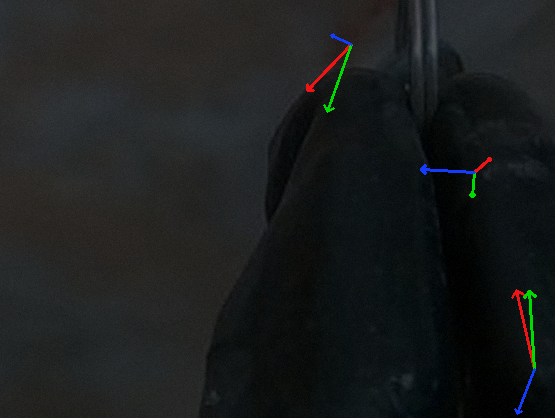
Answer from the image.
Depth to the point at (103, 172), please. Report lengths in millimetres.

181 millimeters.

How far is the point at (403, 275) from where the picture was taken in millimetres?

61 millimeters.

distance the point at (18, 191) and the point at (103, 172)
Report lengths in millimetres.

17 millimeters.

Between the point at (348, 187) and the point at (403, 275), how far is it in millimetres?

10 millimeters.

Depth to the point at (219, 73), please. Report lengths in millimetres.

175 millimeters.

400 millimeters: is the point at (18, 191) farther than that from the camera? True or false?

False.

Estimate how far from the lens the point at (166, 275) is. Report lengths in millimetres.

201 millimeters.

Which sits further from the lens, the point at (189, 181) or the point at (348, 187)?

The point at (189, 181).

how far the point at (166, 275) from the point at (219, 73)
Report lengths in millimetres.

51 millimeters.

